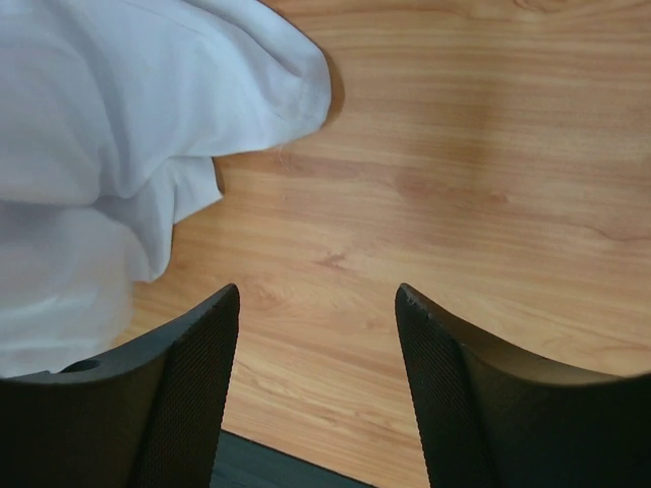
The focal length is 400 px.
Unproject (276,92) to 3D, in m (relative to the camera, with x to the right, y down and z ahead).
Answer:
(-0.025, -0.084, 0.219)

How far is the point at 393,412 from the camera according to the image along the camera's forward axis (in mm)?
297

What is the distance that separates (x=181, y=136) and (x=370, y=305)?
16.7 cm

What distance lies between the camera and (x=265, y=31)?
224 mm

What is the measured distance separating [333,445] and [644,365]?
23.1 centimetres

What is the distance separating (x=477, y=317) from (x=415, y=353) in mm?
140

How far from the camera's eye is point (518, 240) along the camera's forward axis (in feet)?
0.722

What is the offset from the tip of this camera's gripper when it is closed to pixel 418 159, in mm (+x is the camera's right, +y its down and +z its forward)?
(57, -68, 76)

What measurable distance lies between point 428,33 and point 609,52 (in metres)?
0.082

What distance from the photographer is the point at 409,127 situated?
220mm

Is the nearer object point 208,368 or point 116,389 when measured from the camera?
point 116,389

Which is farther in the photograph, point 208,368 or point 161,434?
point 208,368

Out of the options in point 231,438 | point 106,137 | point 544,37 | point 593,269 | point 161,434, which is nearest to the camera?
point 161,434

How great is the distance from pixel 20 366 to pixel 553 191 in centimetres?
33.8

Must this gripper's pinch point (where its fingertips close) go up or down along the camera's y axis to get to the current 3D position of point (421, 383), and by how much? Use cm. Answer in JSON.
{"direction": "down", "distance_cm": 2.2}

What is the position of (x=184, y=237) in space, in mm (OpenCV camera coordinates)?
(-108, -4, 311)

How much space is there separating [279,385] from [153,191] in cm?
18.6

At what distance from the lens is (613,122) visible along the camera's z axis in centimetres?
18.6

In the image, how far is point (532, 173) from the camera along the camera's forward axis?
20.6 cm

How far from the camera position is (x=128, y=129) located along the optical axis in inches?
10.04

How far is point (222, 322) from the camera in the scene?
0.408 ft

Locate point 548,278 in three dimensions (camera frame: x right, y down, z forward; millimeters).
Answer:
(129, 20, 221)

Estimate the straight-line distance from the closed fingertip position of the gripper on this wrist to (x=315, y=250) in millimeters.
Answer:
123

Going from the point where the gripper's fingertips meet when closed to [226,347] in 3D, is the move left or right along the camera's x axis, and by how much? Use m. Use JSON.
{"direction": "left", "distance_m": 0.030}

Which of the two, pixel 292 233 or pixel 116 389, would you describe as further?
pixel 292 233

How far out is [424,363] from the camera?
4.42 inches

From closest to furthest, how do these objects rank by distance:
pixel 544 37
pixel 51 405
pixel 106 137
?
1. pixel 51 405
2. pixel 544 37
3. pixel 106 137
